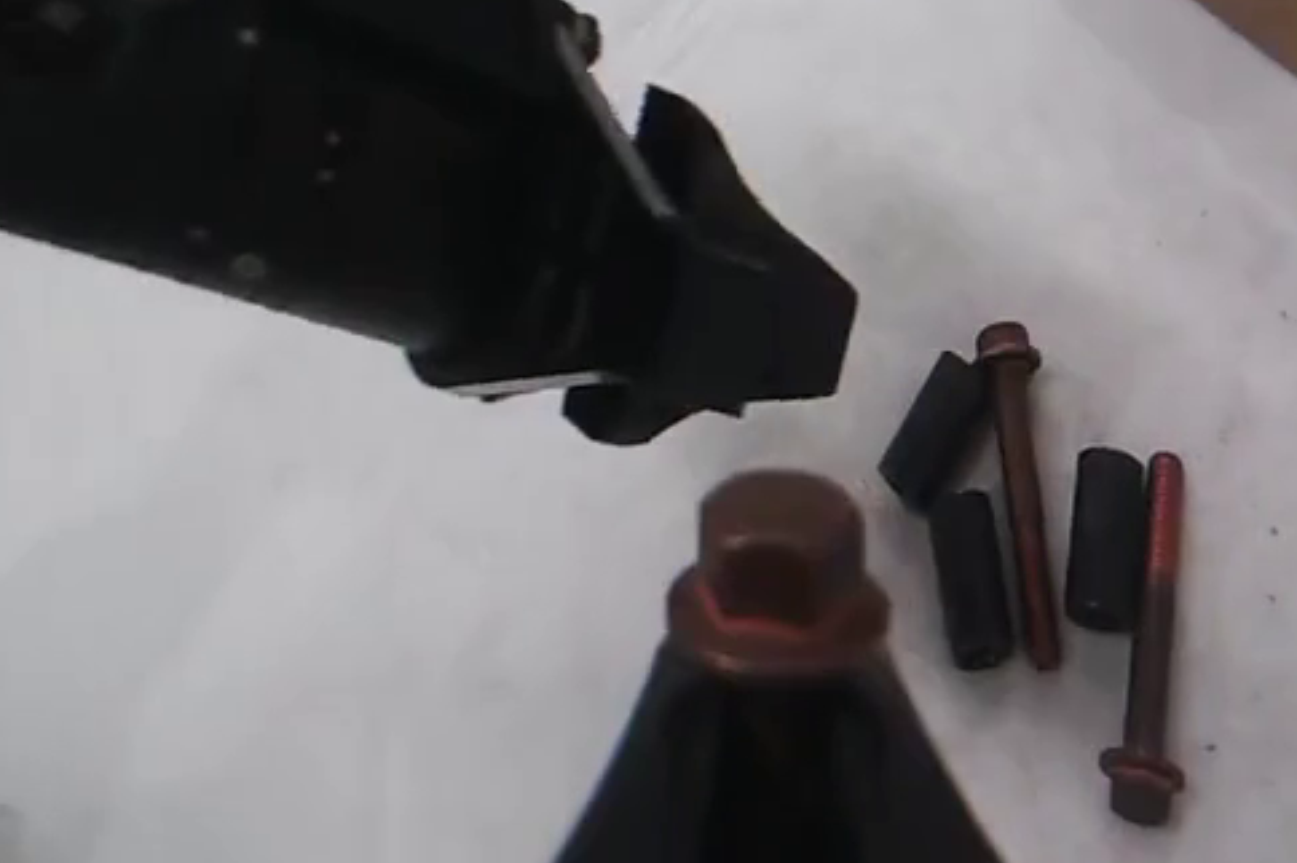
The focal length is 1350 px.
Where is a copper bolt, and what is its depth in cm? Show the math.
Pixel: (775, 601)
Edge pixels: (779, 473), (779, 676)
Apparent size = 676 - 473 = 203 px
True size: about 1.7 cm
Depth = focal length * true size / apparent size = 1350 * 1.7 / 203 = 11.3 cm
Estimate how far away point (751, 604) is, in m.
0.106
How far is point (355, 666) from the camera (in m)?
0.383
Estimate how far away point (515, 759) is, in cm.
35.5
